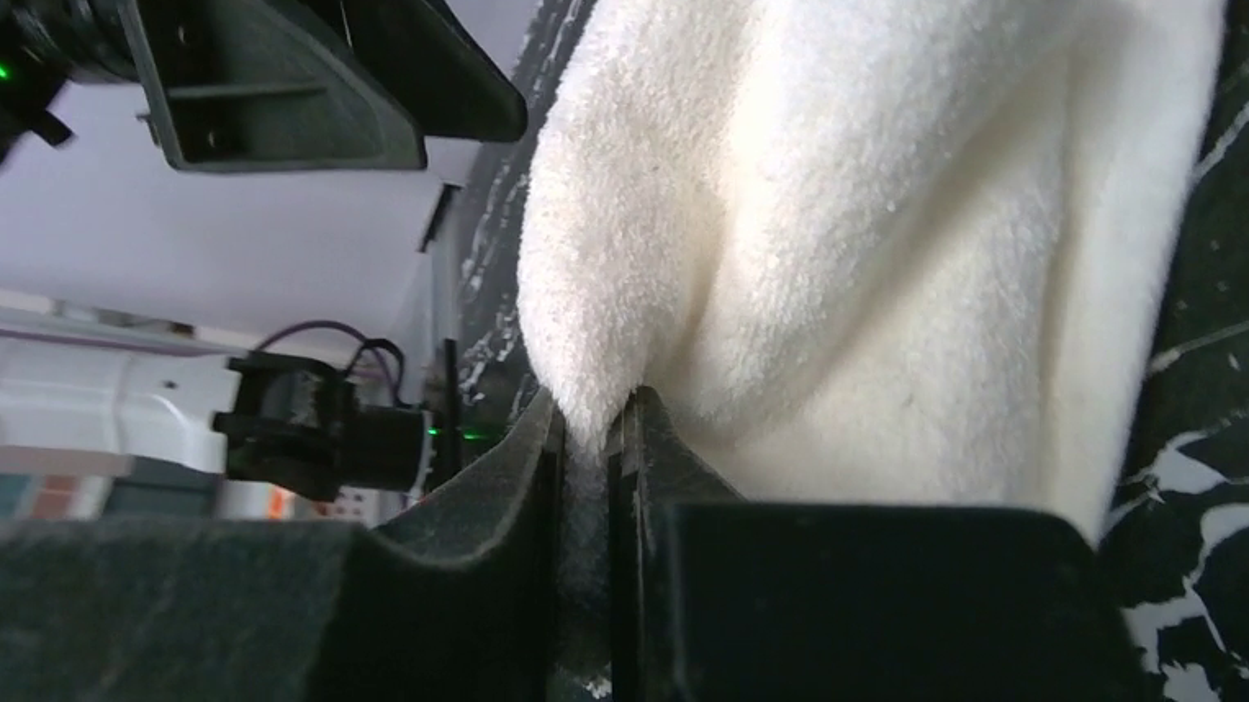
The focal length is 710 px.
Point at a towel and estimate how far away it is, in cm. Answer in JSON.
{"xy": [863, 157], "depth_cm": 13.0}
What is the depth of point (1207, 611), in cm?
11.6
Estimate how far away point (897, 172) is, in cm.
13.2
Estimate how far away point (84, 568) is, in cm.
3.2
